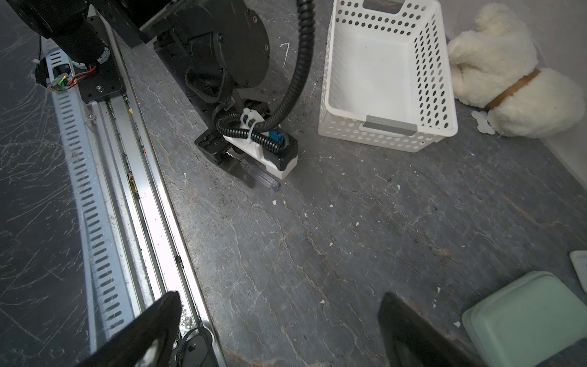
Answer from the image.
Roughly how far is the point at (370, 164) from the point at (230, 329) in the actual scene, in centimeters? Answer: approximately 33 cm
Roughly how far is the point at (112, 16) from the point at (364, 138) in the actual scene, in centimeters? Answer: approximately 35 cm
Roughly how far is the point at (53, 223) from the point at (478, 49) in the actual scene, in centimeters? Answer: approximately 75 cm
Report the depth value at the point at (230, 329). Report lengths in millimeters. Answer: approximately 285 mm
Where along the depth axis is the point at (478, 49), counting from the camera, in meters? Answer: approximately 0.36 m
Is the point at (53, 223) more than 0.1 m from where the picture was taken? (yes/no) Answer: yes
